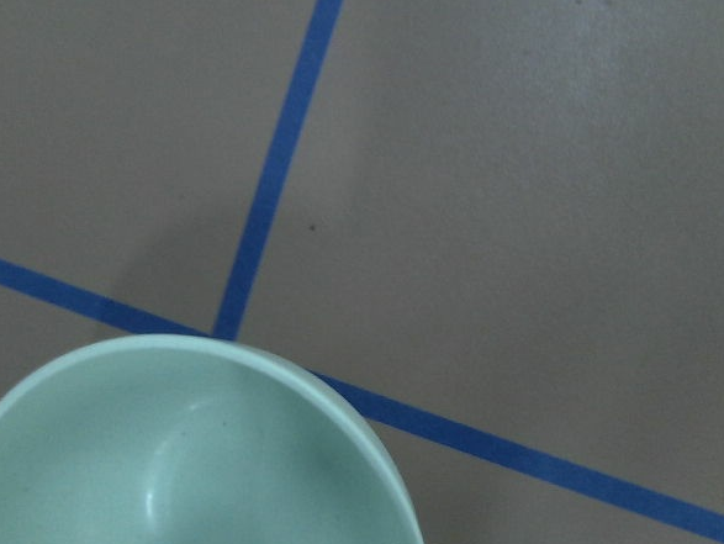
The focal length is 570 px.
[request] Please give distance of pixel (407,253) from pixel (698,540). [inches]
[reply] Looks like 6 inches.
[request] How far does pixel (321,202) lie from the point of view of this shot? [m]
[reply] Roughly 0.22 meters.
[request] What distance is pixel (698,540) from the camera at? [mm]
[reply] It's roughly 204 millimeters from the lens.
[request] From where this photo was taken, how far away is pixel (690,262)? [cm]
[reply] About 21 centimeters.
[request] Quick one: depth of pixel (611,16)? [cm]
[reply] Depth: 21 centimeters.
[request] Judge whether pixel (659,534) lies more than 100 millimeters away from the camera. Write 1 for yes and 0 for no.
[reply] 1
